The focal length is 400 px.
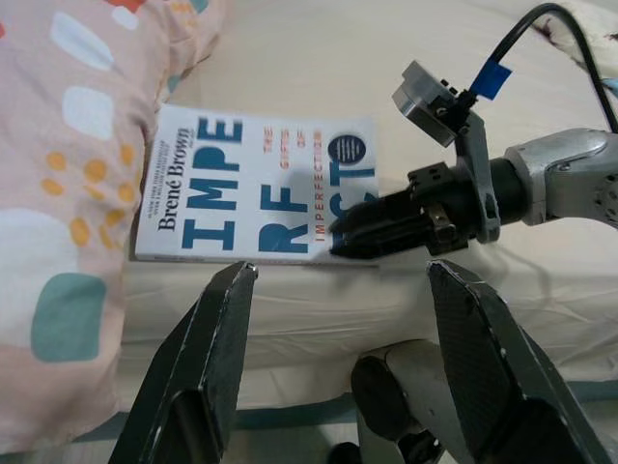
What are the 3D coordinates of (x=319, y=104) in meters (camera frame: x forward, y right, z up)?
(0.434, 0.007, 0.138)

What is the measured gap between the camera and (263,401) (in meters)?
0.405

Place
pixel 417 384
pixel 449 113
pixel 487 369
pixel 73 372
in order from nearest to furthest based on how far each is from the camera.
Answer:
pixel 487 369
pixel 73 372
pixel 449 113
pixel 417 384

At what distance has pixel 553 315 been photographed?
378mm

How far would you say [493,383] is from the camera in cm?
7.4

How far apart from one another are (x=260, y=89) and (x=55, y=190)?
27.4 centimetres

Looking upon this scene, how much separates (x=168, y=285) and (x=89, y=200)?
8.3 cm

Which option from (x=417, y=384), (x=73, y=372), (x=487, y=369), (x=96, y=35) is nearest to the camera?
(x=487, y=369)

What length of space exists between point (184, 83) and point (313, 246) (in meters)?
0.259

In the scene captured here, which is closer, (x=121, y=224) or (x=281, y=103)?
(x=121, y=224)

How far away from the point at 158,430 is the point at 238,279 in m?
0.040

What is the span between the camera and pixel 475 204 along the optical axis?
26.6 centimetres

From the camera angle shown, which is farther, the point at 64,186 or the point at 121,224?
the point at 121,224

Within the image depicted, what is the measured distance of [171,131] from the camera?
0.327 metres

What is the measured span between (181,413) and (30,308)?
17.5cm

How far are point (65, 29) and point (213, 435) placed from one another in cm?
31.0

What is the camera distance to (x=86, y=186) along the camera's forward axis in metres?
0.238

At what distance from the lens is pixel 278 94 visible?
0.440m

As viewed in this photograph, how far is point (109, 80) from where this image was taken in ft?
0.921

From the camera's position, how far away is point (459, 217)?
0.270 m

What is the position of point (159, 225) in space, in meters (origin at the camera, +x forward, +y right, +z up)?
(0.300, -0.116, 0.004)

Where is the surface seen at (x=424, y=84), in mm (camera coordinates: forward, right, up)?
(241, 68, 89)

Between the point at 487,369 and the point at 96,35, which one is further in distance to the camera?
the point at 96,35
